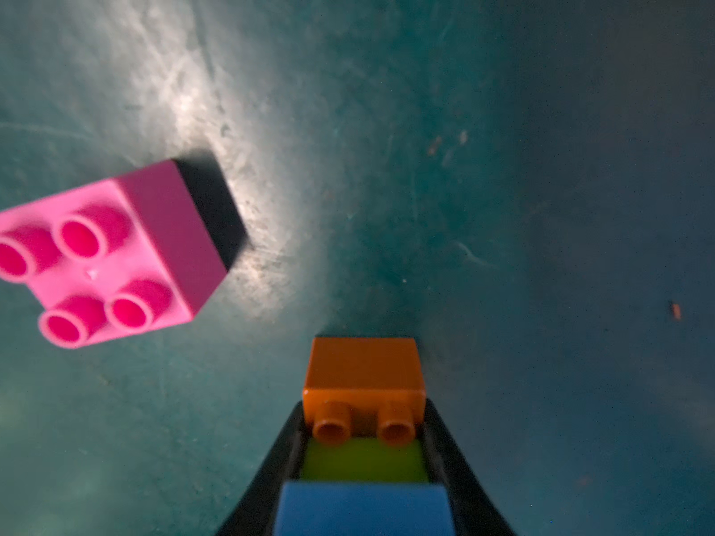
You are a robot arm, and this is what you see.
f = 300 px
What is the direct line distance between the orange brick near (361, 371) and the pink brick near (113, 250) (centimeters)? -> Approx. 6.1cm.
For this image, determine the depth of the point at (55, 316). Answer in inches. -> Approx. 2.5in.
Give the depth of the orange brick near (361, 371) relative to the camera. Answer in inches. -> Approx. 3.2in.
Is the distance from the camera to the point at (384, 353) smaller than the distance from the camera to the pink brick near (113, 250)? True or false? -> False.
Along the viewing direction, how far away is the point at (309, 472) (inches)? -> Approx. 2.7in.
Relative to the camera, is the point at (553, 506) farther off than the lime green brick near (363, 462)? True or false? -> True.
